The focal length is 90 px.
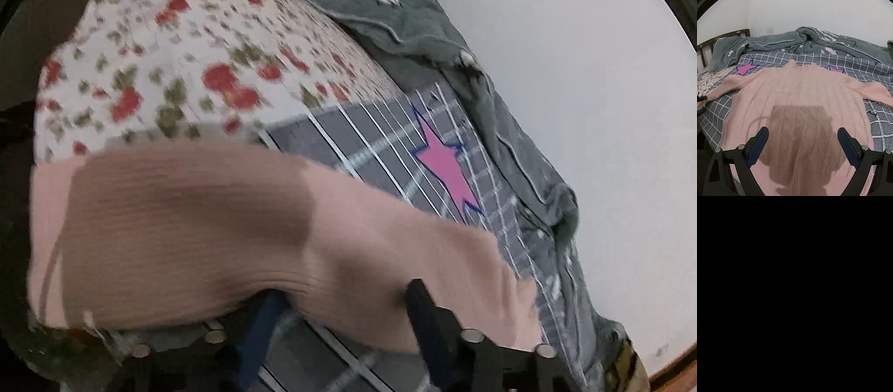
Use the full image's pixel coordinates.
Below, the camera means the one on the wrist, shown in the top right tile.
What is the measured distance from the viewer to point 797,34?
47.1 cm

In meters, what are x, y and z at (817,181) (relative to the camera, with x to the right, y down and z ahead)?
(0.030, 0.124, 0.093)

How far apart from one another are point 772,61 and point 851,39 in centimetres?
54.7

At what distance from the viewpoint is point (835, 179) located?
9.1 centimetres

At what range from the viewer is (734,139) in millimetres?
152

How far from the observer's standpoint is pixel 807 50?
1.525ft

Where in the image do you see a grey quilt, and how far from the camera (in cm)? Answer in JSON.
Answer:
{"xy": [801, 40], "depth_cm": 47.7}

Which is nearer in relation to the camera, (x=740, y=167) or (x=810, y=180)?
(x=740, y=167)

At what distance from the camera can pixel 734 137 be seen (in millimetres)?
156

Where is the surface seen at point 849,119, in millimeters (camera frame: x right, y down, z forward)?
(109, 43, 159)

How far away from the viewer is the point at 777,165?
0.116 meters

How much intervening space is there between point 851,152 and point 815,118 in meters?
0.110

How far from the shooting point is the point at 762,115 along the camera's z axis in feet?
0.605

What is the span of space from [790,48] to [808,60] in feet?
0.480

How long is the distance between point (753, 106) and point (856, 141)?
21.1 cm

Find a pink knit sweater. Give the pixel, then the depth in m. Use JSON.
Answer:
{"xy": [798, 96], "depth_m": 0.227}

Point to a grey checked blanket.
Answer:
[884,78]

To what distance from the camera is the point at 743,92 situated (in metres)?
0.254

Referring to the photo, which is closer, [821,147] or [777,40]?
[821,147]

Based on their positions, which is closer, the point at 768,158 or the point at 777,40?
the point at 768,158
